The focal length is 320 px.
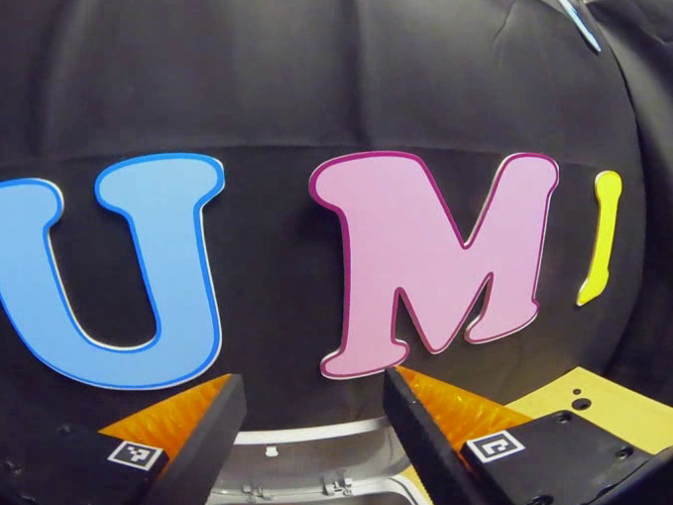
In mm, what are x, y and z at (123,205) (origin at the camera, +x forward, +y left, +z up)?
(255, 207, 48)

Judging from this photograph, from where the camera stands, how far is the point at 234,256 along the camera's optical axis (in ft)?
1.02

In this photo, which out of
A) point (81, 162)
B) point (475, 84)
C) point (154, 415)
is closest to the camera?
point (154, 415)

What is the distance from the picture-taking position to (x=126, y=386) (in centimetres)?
30.2

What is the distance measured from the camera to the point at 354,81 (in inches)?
11.37

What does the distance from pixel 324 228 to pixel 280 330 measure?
14.3 centimetres

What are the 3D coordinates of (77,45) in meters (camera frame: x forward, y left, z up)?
(0.185, 0.286, 0.257)

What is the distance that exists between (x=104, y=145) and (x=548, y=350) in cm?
80.8

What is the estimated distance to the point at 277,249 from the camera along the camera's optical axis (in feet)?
1.05

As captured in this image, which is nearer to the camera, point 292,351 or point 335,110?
point 335,110

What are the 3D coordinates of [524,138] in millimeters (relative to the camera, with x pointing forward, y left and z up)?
(357, -266, 170)

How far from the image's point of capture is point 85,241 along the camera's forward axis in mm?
254

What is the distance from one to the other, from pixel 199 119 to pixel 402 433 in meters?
0.32

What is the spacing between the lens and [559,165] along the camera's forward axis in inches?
15.02

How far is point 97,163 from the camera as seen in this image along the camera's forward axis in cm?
23.9

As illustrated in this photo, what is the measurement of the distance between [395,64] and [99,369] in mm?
543

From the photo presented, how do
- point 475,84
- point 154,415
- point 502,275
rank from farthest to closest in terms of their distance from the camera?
point 502,275, point 475,84, point 154,415

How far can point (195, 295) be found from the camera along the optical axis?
11.88 inches

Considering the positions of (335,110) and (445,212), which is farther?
(445,212)

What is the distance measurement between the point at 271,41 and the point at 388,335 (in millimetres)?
410

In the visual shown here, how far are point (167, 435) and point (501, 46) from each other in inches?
22.24

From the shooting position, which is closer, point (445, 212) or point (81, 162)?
point (81, 162)

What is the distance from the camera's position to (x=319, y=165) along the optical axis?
30.2cm
